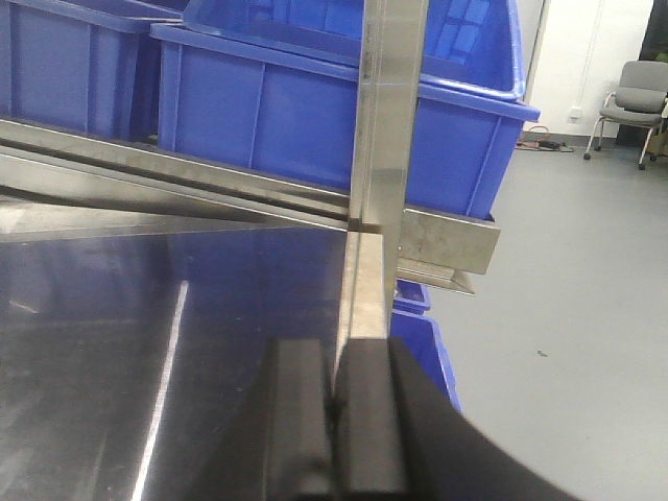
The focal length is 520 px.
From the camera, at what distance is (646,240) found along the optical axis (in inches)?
106.84

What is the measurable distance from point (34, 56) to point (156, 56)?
139 millimetres

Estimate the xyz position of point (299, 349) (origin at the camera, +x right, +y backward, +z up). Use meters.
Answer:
(-0.008, -0.110, -0.025)

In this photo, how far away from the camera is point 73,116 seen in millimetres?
655

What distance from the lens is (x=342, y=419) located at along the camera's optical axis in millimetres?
92

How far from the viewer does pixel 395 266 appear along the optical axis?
2.021 ft

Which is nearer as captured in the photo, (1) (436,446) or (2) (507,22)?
(1) (436,446)

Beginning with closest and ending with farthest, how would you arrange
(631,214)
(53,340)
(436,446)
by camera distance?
(436,446) < (53,340) < (631,214)

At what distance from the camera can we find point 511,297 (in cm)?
205.6

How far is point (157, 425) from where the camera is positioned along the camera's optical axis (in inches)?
11.76

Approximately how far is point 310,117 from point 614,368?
58.16 inches

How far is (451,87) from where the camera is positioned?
1.980ft

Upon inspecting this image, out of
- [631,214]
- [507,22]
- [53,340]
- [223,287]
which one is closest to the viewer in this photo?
[53,340]

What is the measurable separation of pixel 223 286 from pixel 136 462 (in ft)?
0.636

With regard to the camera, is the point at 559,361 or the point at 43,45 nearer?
the point at 43,45

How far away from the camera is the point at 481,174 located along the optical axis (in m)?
0.645

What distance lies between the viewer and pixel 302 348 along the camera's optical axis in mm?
111

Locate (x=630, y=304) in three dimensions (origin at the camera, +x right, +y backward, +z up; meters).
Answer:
(1.171, -2.066, -0.283)

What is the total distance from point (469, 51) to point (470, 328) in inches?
45.61

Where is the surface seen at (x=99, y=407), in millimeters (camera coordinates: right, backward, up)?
(-138, -308, -103)

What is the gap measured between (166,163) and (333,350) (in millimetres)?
373

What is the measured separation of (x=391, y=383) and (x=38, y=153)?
2.189 feet

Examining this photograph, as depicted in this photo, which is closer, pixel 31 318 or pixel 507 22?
pixel 31 318
